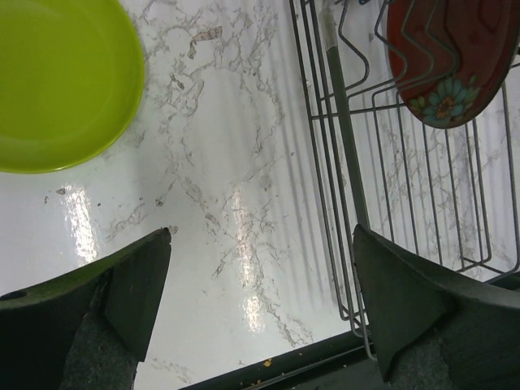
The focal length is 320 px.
The flowered red plate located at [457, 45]: nearer than 40 centimeters to the end effector's fingertips? Yes.
Tell me the sideways offset of the lime-green dish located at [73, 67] relative to the end effector. Report lengths in cm. 13.8 left
What forward advance puts the fingertips level with the lime-green dish in cm? Leave out the unit. 13.9
